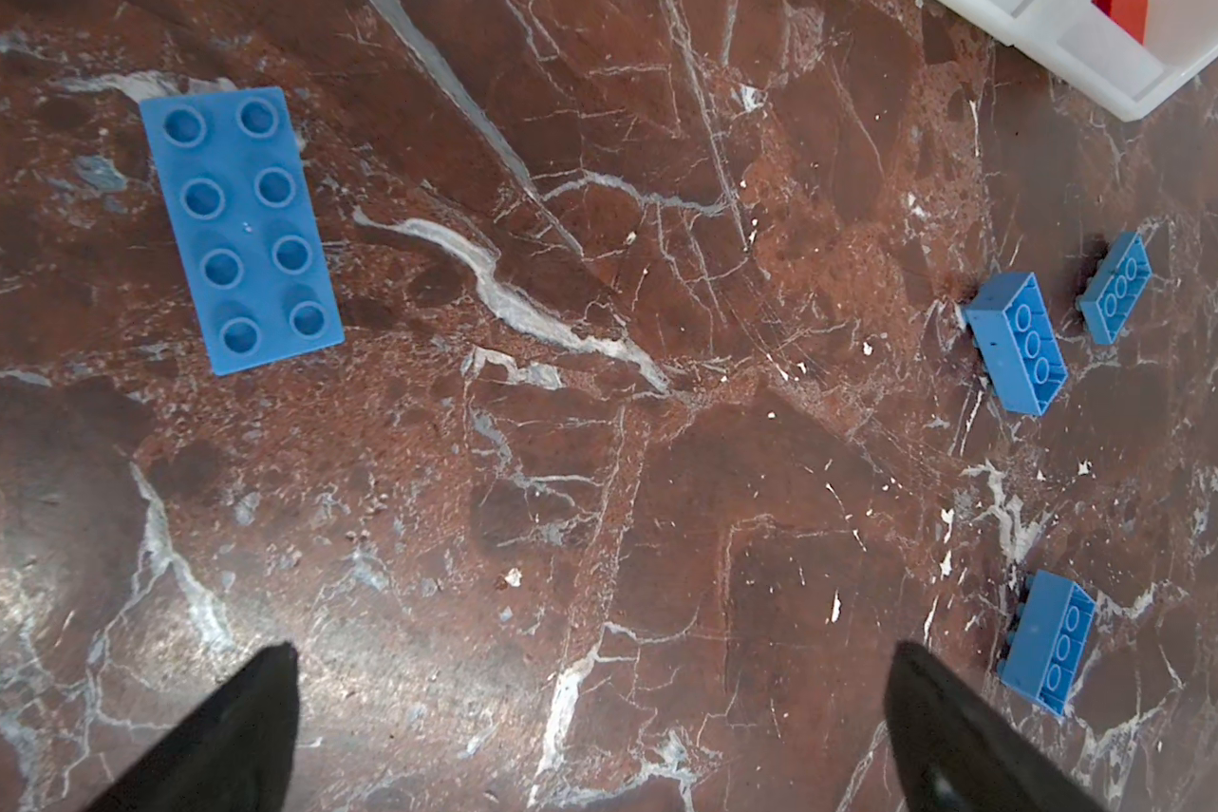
(1) Sliding the blue brick at x=1039, y=663 toward the blue lego at x=223, y=137? Push it left or right, as the camera sees it?
Solution: left
(2) To hide the blue brick at x=1039, y=663, which half of the photo should you cover, the right or left?
Solution: right
(3) Would a small pan to the right move the blue lego at x=223, y=137 closer to the edge of the picture?
Solution: yes
